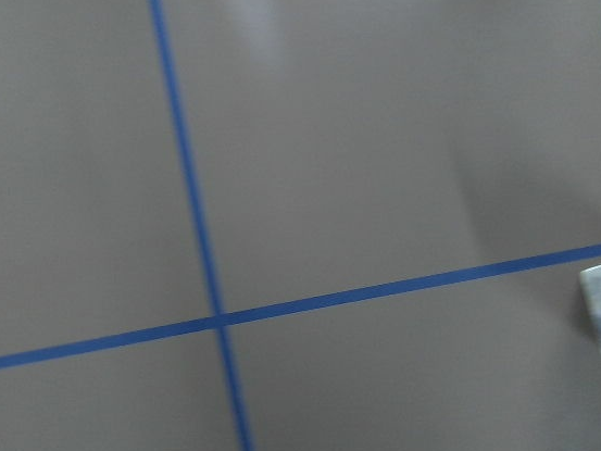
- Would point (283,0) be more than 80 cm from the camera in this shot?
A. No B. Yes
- A.
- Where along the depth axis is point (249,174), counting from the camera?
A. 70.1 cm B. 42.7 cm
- B.
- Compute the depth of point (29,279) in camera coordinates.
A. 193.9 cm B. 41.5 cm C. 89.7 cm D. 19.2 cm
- B.
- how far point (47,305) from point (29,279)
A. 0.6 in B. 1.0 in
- B.
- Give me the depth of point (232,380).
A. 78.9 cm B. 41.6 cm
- B.
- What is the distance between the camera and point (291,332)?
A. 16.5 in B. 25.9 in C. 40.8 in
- A.
